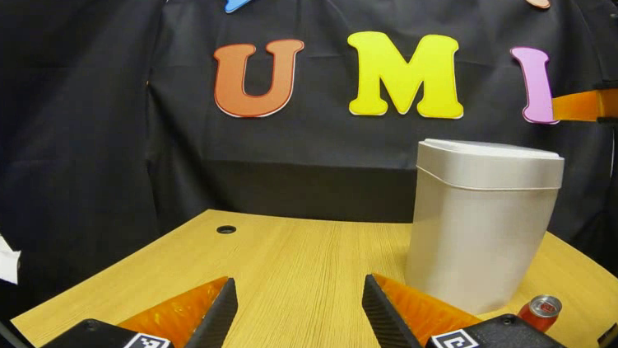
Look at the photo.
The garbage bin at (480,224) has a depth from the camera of 25 cm.
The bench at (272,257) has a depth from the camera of 50 cm.
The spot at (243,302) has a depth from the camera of 35 cm.
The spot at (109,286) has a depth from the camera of 31 cm.
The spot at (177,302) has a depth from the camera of 10 cm.
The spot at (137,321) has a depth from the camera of 8 cm.
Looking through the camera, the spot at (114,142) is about 62 cm away.
